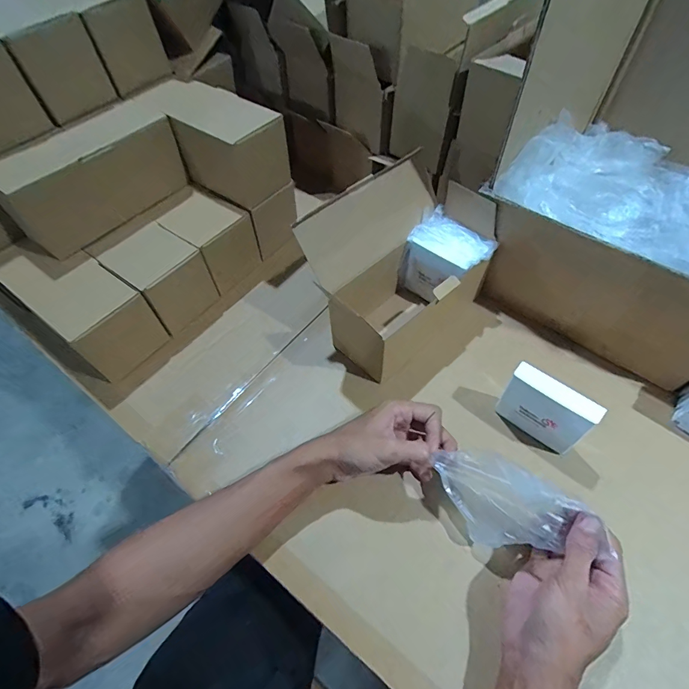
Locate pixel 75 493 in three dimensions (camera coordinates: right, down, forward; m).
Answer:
(-0.767, 0.426, 1.112)

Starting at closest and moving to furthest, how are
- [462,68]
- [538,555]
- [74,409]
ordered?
[538,555], [462,68], [74,409]

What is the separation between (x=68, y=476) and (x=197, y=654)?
0.94 m

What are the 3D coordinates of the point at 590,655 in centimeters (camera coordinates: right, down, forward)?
(17.9, 22.6, 28.4)

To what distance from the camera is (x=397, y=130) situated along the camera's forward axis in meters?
0.57

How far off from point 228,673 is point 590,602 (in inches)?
14.51

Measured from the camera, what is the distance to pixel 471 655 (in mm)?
336

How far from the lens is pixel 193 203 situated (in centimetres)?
56.8

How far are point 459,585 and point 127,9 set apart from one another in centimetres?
81.6

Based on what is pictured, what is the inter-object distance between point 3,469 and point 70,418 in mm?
226

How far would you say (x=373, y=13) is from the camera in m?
0.51

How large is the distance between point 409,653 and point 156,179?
778 millimetres

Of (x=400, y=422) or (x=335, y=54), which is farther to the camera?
(x=335, y=54)

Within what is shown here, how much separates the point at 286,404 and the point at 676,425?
45.3 centimetres

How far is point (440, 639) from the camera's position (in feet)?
1.15

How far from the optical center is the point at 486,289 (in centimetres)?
54.4

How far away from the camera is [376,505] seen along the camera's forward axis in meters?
0.41

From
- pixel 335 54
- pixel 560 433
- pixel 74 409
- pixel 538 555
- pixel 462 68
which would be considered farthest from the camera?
pixel 74 409

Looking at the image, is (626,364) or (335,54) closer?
(626,364)

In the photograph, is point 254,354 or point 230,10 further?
point 230,10

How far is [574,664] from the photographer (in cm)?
28.2

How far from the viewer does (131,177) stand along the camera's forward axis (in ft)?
2.13

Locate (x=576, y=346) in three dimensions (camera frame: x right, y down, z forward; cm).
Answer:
(30.6, 0.3, 51.4)
